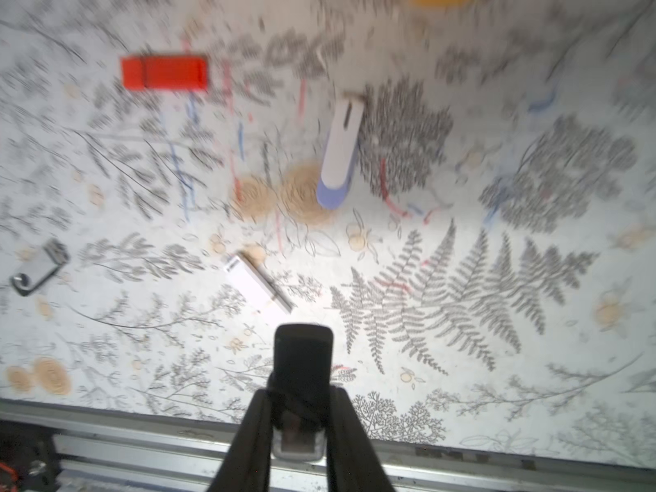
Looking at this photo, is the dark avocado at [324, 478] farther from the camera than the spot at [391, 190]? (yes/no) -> I can't see the dark avocado here.
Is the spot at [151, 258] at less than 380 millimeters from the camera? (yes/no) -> yes
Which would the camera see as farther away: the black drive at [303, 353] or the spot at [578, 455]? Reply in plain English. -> Of the black drive at [303, 353] and the spot at [578, 455], the more remote from the camera is the spot at [578, 455].
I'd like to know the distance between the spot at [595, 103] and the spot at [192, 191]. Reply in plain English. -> The distance from the spot at [595, 103] to the spot at [192, 191] is 240 millimeters.
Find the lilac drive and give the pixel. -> [338, 149]
